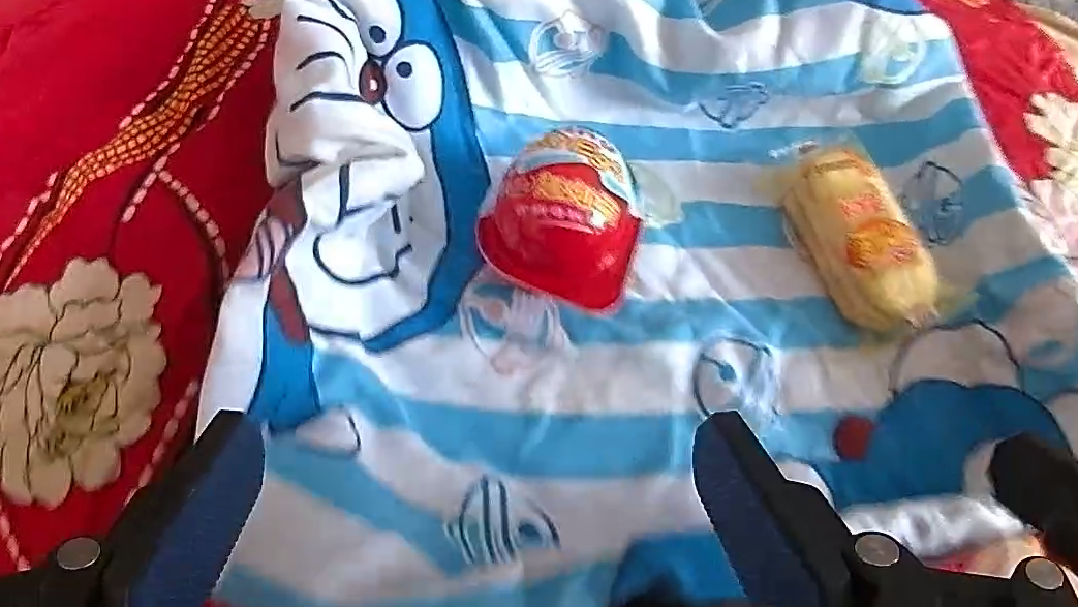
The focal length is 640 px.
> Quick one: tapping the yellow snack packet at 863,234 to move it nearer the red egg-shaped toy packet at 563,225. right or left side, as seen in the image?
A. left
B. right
B
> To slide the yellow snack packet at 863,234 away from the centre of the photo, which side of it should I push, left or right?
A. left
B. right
A
